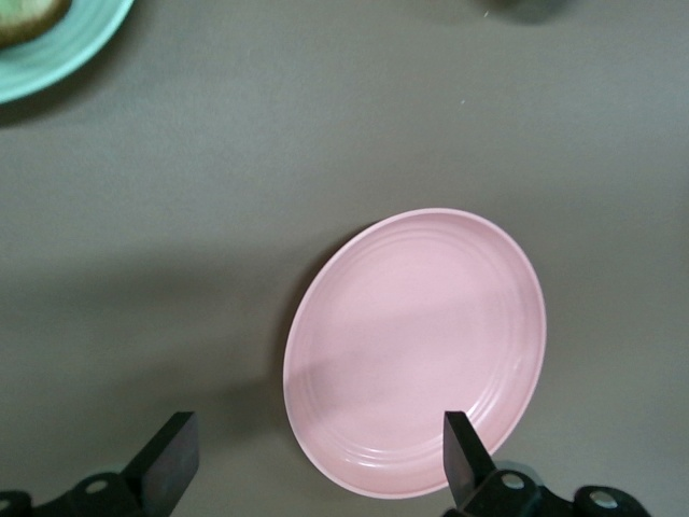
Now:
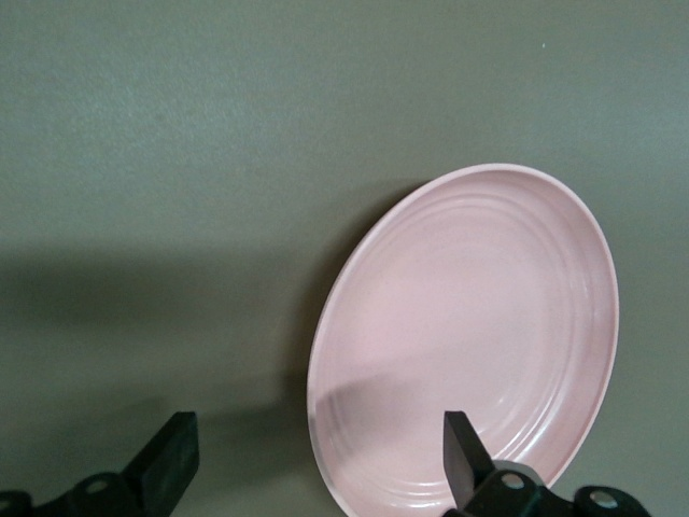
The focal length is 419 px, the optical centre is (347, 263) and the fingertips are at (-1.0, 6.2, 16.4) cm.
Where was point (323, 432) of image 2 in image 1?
[296, 401]
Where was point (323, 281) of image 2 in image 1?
[295, 292]
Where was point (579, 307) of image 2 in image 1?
[513, 309]
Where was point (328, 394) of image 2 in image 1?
[301, 370]
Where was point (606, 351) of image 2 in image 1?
[537, 345]
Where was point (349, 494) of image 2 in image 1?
[317, 449]
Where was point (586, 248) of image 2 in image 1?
[513, 265]
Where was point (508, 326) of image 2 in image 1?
[454, 324]
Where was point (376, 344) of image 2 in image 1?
[341, 334]
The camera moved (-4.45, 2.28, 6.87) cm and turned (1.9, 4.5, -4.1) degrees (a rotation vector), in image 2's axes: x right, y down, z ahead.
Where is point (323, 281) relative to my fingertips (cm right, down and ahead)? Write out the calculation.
In image 1: (295, 292)
Lens distortion: small
Corrected for the turn = (295, 292) rotated by (-1.9, -4.5, 4.1) degrees = (259, 301)
Shift in x = 259 - 323 = -64 px
Pixels from centre = 259 - 347 = -88 px
Depth = (focal length * move right - pixels from centre * move ahead) / shift = (419 * (-4.45) - (-88) * 6.87) / (-64) = (-1864.55 - (-604.56)) / (-64) = -1259.99 / (-64) = 19.7 cm
Right of the camera = (x - centre x) * depth / focal length = (323 - 347) * 19.7 / 419 = -1.1 cm
Down from the camera = (y - centre y) * depth / focal length = (281 - 263) * 19.7 / 419 = 0.8 cm
Offset = (right, down, depth) - fingertips = (-1.1, 0.8, 19.7) - (-1.0, 6.2, 16.4) = (-0.1, -5.4, 3.3) cm
Between the fingers? no
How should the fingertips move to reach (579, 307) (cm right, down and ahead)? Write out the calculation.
In image 1: (513, 309)
Lens distortion: small
Corrected for the turn = (513, 309) rotated by (-1.9, -4.5, 4.1) degrees = (473, 332)
Shift in x = 473 - 579 = -106 px
Pixels from centre = 473 - 347 = 126 px
Depth = (focal length * move right - pixels from centre * move ahead) / shift = (419 * (-4.45) - 126 * 6.87) / (-106) = (-1864.55 - 865.62) / (-106) = -2730.17 / (-106) = 25.8 cm
Right of the camera = (x - centre x) * depth / focal length = (579 - 347) * 25.8 / 419 = 14.3 cm
Down from the camera = (y - centre y) * depth / focal length = (307 - 263) * 25.8 / 419 = 2.7 cm
Offset = (right, down, depth) - fingertips = (14.3, 2.7, 25.8) - (-1.0, 6.2, 16.4) = (15.3, -3.5, 9.4) cm
Between the fingers? no
